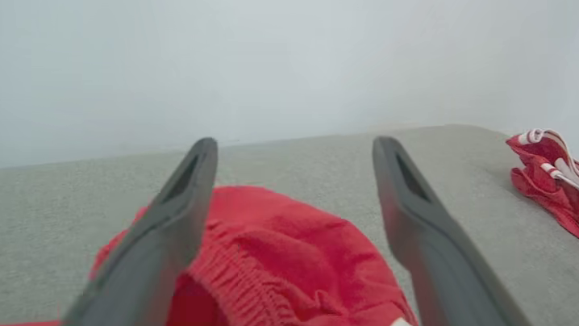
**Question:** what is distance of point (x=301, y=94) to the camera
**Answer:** In this image, the depth of point (x=301, y=94) is roughly 593 millimetres.

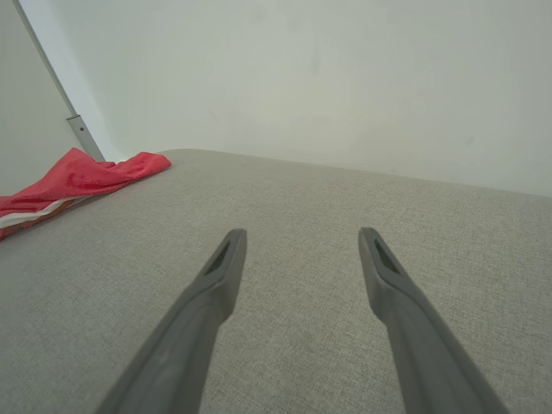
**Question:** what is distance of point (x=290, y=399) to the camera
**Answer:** In this image, the depth of point (x=290, y=399) is roughly 152 millimetres.

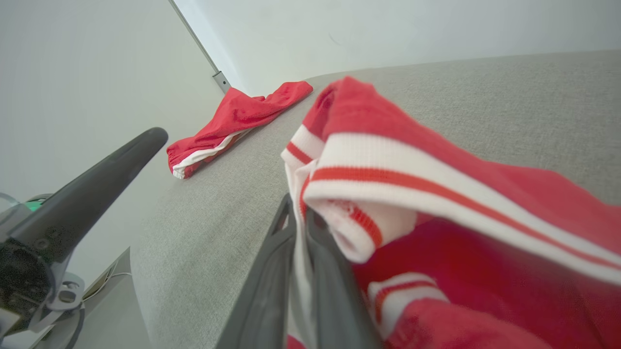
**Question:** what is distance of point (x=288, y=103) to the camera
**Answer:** In this image, the depth of point (x=288, y=103) is roughly 386 millimetres.

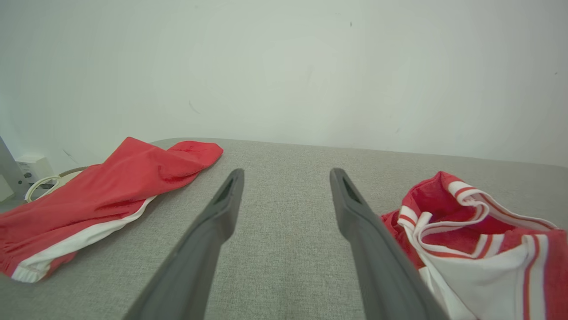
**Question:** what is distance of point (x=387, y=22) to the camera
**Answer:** In this image, the depth of point (x=387, y=22) is roughly 466 millimetres.

